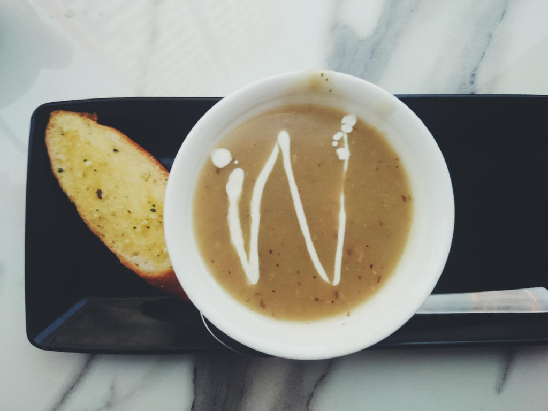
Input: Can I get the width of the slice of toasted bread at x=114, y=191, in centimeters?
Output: 4.6 cm
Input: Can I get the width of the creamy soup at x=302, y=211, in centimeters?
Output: 9.4 cm
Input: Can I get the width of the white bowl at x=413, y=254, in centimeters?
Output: 12.0 cm
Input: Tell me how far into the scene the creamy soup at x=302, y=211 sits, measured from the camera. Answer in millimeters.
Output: 220 mm
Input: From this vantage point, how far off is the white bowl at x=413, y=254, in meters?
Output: 0.224 m
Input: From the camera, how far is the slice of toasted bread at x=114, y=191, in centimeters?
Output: 25.8 cm
